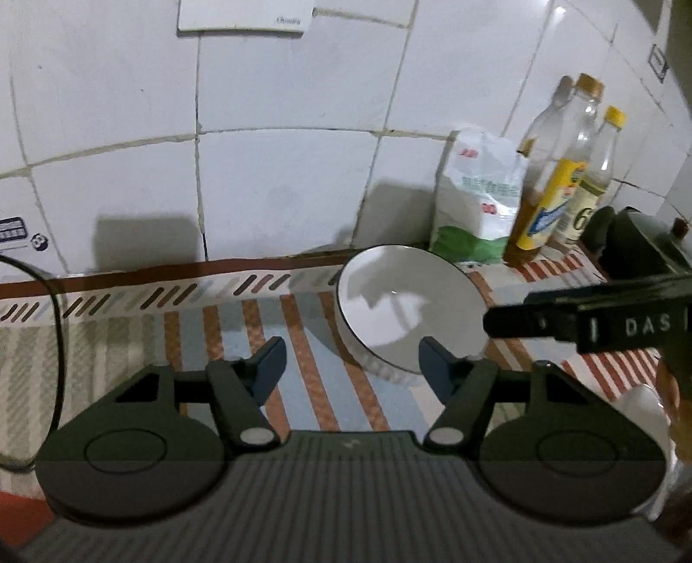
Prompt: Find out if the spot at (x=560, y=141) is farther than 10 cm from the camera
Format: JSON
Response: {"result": true}

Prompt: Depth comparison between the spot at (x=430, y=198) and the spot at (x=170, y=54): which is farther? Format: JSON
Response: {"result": "spot at (x=430, y=198)"}

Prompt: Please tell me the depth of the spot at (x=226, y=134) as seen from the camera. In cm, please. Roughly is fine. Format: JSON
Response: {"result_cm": 21}

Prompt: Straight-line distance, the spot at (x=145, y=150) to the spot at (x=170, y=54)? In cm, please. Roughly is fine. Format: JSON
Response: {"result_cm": 7}

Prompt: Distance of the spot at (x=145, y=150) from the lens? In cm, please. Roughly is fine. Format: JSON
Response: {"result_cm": 19}

